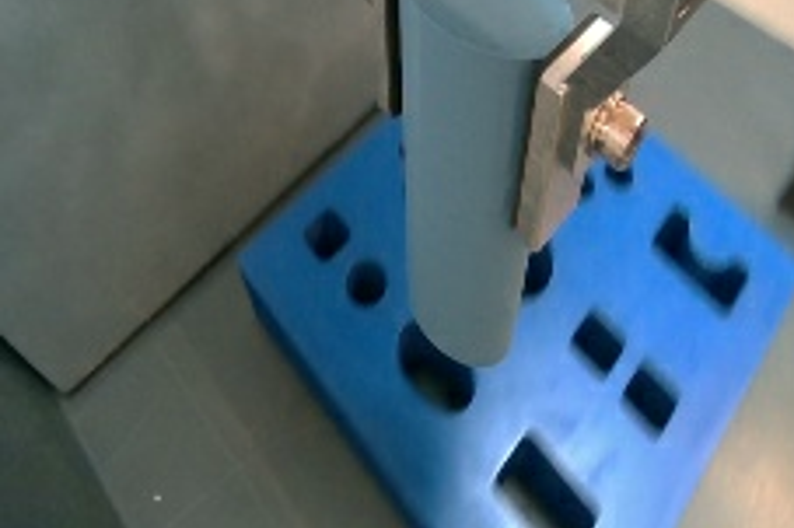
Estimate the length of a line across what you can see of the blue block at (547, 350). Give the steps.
Real span ≈ 23.4 cm
Endpoints: (390, 491), (722, 196)
Span in pixels = sqrt((722 - 390)^2 + (491 - 196)^2) = 444 px
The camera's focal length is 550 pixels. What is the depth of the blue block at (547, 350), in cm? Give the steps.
Distance from the camera = focal length * real span / span in pixels = 550 * 23.4 / 444 = 29.0 cm
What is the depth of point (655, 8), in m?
0.10
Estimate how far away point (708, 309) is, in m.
0.30
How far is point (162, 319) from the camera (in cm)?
33.5
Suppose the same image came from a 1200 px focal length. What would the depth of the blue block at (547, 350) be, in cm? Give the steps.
Distance from the camera = focal length * real span / span in pixels = 1200 * 23.4 / 444 = 63.2 cm
